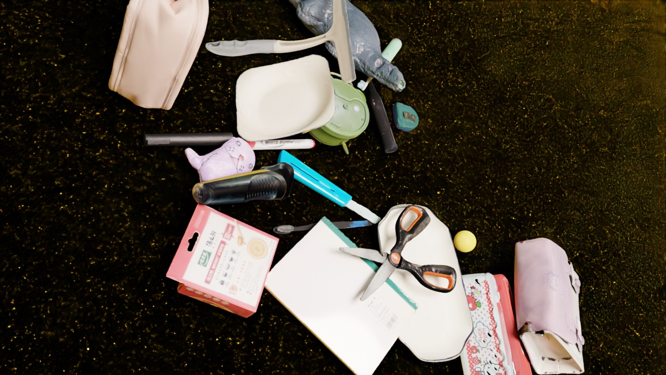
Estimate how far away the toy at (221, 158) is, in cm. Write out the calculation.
Edge pixels: (191, 165), (253, 151)
Real span across the line of sight ≈ 9.6 cm
Span in the image = √((253 − 191)² + (165 − 151)²) = 64 px
Focal length ≈ 480 px
Depth = focal length × real span / span in the image = 480 × 9.6 / 64 = 72.0 cm
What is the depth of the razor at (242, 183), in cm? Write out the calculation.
Edge pixels: (193, 198), (293, 174)
Real span across the line of sight ≈ 14.9 cm
Span in the image = √((293 − 193)² + (198 − 174)²) = 103 px
Depth = focal length × real span / span in the image = 480 × 14.9 / 103 = 69.4 cm
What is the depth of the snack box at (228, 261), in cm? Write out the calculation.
Edge pixels: (179, 244), (265, 282)
Real span across the line of sight ≈ 12.8 cm
Span in the image = √((265 − 179)² + (282 − 244)²) = 94 px
Depth = focal length × real span / span in the image = 480 × 12.8 / 94 = 65.4 cm
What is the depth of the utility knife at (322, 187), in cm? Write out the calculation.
Edge pixels: (278, 156), (374, 223)
Real span across the line of sight ≈ 19.8 cm
Span in the image = √((374 − 278)² + (223 − 156)²) = 117 px
Depth = focal length × real span / span in the image = 480 × 19.8 / 117 = 81.2 cm
